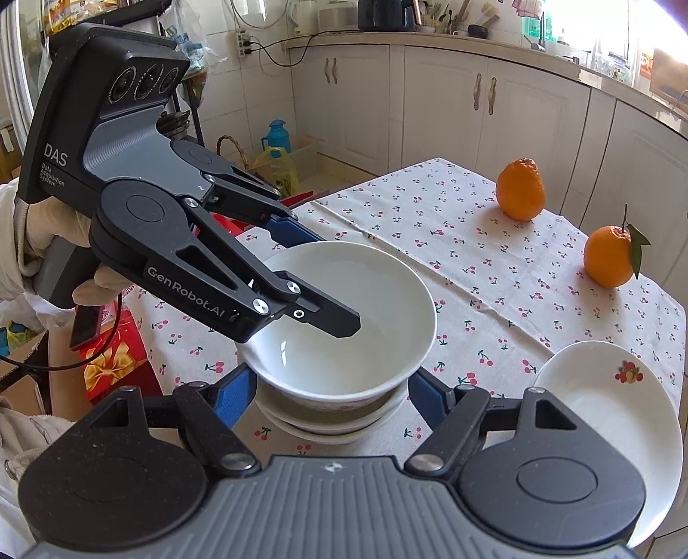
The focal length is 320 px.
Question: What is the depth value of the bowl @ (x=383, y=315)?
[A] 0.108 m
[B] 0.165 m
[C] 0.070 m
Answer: [B] 0.165 m

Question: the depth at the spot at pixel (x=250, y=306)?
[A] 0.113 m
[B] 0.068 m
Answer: [A] 0.113 m

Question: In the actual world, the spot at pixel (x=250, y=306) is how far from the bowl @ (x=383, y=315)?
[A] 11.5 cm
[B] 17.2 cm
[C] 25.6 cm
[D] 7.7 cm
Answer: [D] 7.7 cm

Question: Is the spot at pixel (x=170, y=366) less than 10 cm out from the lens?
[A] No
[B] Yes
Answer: [A] No

